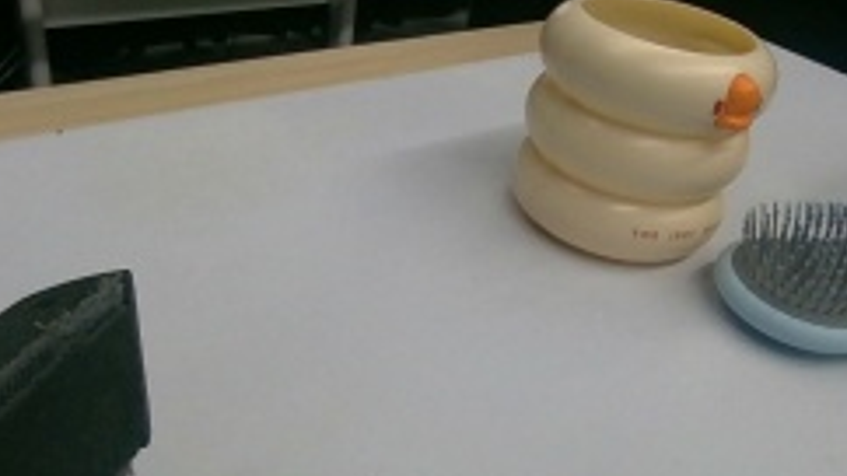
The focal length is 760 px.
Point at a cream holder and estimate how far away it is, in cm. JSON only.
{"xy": [645, 99], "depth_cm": 29.9}
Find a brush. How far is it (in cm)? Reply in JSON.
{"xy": [820, 267], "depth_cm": 32.8}
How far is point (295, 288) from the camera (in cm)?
29.7
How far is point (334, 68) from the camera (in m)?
0.537
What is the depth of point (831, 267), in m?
0.329
